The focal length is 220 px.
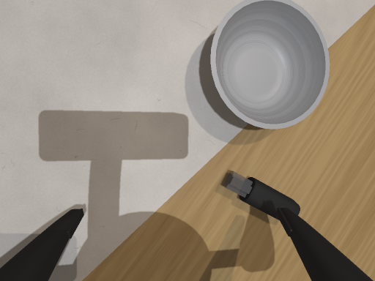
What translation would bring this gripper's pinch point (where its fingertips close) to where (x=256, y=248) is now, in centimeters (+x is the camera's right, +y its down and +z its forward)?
(5.3, 3.8, 3.3)

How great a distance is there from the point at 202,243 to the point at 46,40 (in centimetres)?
15.8

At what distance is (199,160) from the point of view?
144mm

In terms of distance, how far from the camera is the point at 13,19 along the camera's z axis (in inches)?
4.72

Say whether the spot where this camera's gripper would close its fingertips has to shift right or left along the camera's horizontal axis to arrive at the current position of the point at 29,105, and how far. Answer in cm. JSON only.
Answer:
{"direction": "left", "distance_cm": 8.6}

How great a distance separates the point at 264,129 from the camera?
0.154m

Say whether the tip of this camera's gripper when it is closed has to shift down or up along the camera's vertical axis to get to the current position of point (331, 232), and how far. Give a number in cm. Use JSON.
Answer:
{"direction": "down", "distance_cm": 3.1}

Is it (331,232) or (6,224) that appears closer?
(6,224)

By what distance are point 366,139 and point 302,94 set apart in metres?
0.080

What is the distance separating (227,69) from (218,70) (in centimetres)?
1.3

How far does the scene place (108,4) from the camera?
129 millimetres

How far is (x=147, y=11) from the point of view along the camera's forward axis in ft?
0.440

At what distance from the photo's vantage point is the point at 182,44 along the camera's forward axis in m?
0.139

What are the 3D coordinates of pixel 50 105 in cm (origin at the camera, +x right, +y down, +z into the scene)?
(-7.9, -2.0, 12.5)

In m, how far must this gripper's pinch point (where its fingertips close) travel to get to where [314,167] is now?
0.109

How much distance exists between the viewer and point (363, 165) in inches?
6.79

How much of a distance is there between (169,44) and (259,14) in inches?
2.26

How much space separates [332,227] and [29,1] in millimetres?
253

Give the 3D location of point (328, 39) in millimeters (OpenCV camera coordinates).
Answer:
(105, -75, 161)

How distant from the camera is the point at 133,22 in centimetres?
13.3

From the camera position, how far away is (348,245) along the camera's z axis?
0.172 meters

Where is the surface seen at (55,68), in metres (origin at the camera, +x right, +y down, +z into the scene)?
(-0.076, -0.042, 0.125)

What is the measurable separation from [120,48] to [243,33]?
78mm

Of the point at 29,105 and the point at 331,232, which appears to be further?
the point at 331,232
